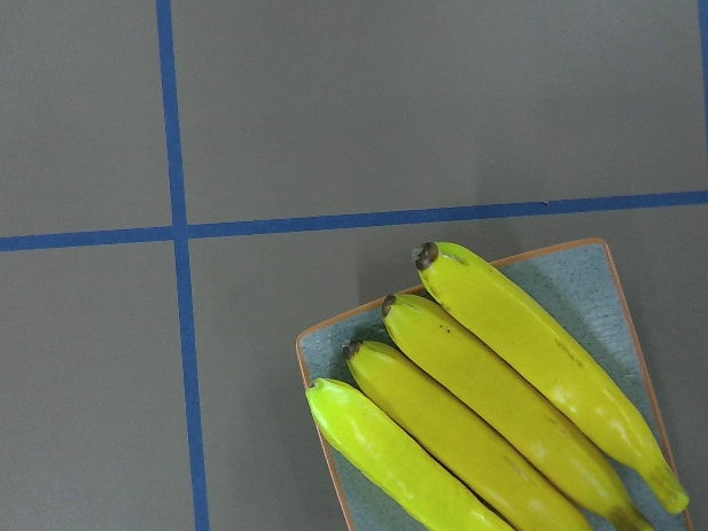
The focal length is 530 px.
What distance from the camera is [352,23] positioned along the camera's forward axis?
0.393 meters

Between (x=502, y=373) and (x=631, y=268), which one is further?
(x=631, y=268)

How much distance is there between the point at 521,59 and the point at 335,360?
0.262 m

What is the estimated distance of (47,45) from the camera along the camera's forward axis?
1.259 ft

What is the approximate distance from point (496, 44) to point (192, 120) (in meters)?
0.232

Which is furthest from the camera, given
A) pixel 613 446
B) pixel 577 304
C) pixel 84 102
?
pixel 84 102

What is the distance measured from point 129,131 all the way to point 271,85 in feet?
0.356

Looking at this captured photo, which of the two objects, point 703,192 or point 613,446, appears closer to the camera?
point 613,446

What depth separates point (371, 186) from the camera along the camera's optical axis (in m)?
0.395

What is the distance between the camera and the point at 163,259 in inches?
15.34

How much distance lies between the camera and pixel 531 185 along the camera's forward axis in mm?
400

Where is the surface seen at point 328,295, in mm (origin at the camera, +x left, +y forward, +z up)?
(19, 395, -22)

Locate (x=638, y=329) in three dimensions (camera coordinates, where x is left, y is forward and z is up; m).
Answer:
(-0.217, 0.405, -0.049)

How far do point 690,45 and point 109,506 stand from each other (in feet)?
1.825

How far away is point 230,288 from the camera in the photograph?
1.286ft

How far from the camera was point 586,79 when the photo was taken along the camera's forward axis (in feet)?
1.315

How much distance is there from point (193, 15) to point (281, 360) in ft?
0.856

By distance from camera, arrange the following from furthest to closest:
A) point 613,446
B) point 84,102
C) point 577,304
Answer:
point 84,102
point 577,304
point 613,446

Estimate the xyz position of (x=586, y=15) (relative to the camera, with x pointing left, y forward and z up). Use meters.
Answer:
(-0.176, 0.400, 0.189)

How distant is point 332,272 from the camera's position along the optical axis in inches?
15.55

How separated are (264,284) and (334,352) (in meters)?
0.086

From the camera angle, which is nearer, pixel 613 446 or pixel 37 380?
pixel 613 446

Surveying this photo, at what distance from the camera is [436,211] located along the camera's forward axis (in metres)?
0.398
